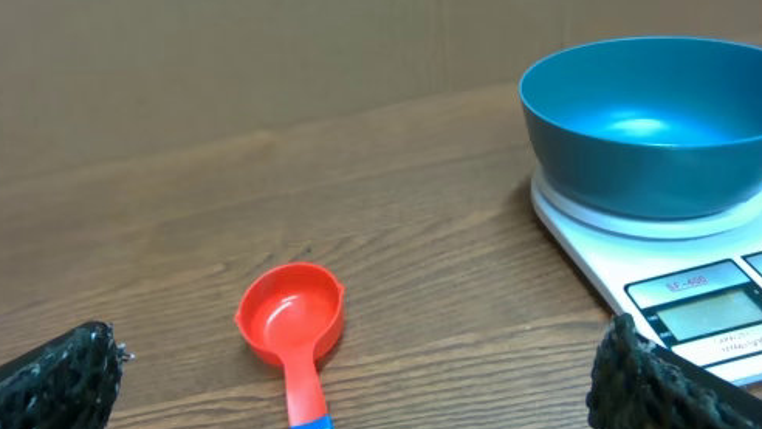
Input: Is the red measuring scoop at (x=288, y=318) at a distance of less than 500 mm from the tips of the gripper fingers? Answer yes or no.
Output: Yes
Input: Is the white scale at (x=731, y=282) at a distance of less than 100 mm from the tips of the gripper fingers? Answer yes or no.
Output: No
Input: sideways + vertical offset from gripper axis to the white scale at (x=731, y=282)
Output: Right 204 mm, then down 104 mm
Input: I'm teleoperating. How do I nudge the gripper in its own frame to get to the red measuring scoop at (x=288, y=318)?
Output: Left 48 mm, then down 155 mm, then forward 179 mm
